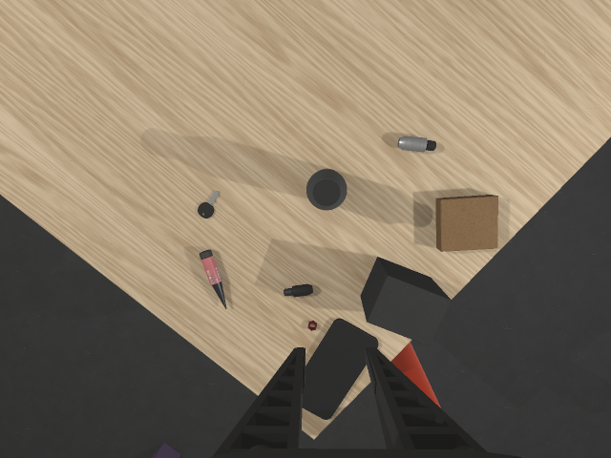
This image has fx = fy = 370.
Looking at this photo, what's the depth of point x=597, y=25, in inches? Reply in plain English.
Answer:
That's 18.8 inches.
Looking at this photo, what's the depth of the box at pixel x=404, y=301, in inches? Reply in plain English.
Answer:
That's 18.0 inches.
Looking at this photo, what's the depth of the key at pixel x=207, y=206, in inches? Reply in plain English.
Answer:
That's 21.5 inches.
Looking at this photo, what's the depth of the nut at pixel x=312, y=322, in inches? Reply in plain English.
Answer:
That's 22.1 inches.
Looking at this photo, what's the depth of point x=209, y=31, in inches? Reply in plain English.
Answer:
That's 19.9 inches.
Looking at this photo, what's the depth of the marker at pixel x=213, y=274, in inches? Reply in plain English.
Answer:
That's 21.5 inches.
